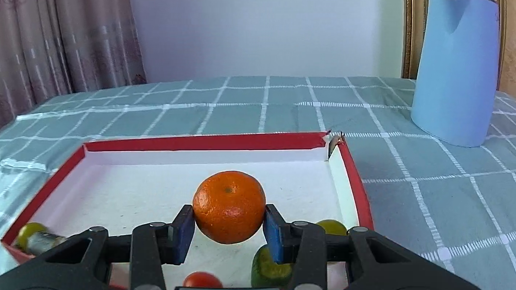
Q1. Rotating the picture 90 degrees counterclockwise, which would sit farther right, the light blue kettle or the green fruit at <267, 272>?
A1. The green fruit.

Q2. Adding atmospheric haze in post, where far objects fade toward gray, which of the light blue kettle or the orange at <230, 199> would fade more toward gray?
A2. The light blue kettle.

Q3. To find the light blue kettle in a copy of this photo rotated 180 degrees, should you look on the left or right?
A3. Left.

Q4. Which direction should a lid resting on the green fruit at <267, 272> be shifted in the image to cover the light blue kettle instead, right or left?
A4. Right.

